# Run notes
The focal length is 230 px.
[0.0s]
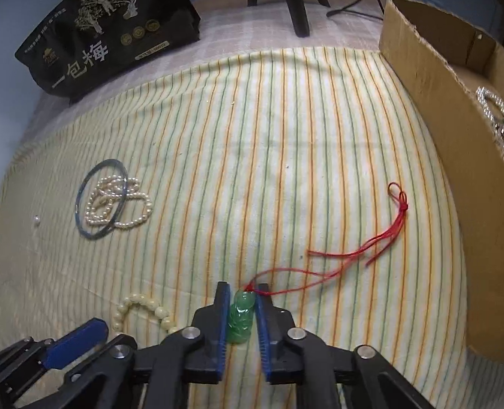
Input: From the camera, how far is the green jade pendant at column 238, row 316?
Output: about 0.112 meters
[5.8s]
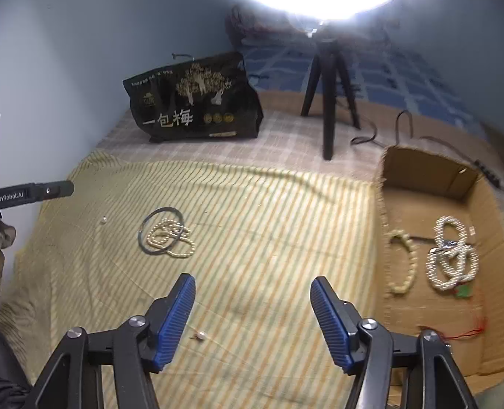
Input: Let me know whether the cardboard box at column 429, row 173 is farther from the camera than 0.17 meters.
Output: yep
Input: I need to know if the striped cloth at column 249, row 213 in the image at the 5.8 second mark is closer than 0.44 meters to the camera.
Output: yep
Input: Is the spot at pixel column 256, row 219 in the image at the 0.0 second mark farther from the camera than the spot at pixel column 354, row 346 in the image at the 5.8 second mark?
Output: yep
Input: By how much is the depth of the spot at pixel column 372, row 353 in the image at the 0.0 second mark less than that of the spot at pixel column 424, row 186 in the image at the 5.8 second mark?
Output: 0.182 meters
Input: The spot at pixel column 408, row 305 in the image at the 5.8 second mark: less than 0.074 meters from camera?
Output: nope
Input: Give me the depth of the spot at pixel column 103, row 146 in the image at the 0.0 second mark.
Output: about 0.184 meters
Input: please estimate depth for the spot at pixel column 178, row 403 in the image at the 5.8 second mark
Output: about 0.147 meters
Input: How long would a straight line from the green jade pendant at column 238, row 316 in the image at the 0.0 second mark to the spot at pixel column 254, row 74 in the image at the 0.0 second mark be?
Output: about 0.176 meters
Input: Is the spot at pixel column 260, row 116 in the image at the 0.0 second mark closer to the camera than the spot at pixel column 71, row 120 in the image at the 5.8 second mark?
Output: yep
